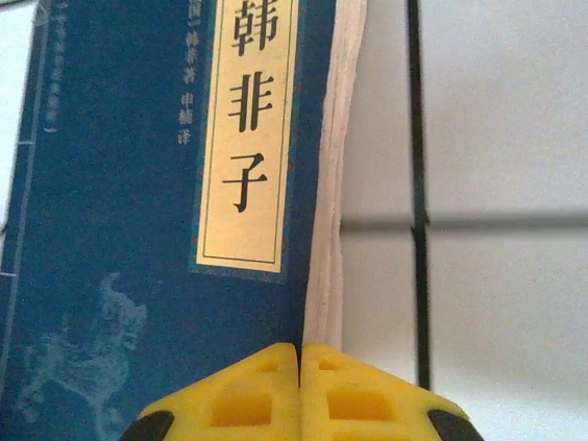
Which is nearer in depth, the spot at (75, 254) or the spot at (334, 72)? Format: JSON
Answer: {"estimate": "spot at (334, 72)"}
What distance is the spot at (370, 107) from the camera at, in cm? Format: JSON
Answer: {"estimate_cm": 12.1}
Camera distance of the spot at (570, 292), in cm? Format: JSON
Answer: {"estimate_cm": 10.1}
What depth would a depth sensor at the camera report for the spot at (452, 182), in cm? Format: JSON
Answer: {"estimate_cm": 11.2}
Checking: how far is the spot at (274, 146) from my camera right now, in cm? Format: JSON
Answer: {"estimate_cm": 11.6}
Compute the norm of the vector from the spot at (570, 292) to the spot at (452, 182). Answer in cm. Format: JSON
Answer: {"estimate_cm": 3.9}
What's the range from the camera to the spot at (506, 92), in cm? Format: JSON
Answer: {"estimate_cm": 11.0}
